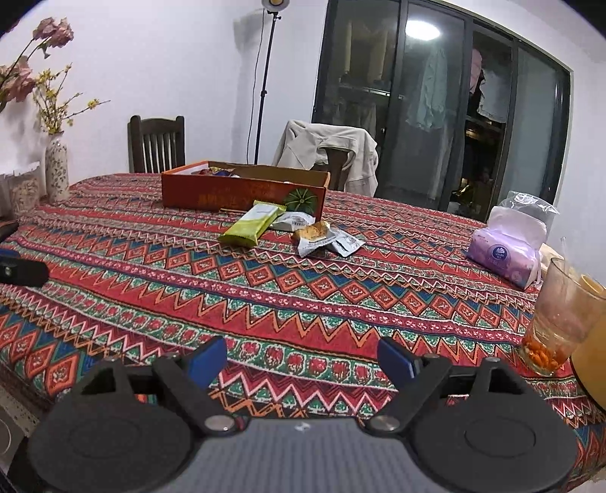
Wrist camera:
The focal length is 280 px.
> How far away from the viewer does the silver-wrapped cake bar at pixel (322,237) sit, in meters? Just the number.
0.39
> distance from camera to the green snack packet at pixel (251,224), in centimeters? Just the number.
39
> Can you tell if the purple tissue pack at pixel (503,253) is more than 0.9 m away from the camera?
No.
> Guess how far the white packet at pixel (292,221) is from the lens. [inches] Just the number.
18
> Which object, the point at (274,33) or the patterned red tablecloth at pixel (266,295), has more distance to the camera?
point at (274,33)
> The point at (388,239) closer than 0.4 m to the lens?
No.
